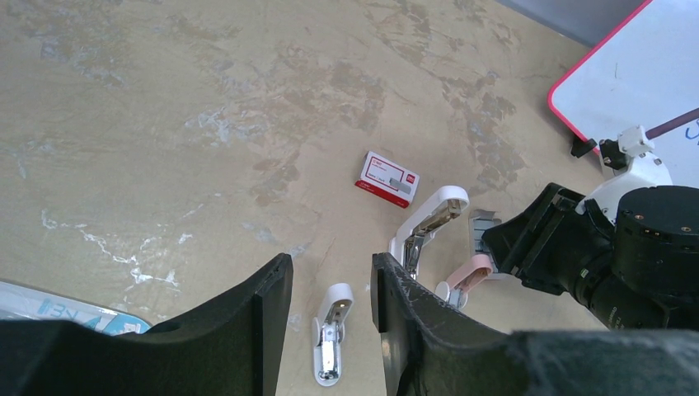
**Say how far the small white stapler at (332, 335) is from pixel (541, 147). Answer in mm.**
407 millimetres

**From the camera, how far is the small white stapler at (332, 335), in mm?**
339 millimetres

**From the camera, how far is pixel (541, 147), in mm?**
522 millimetres

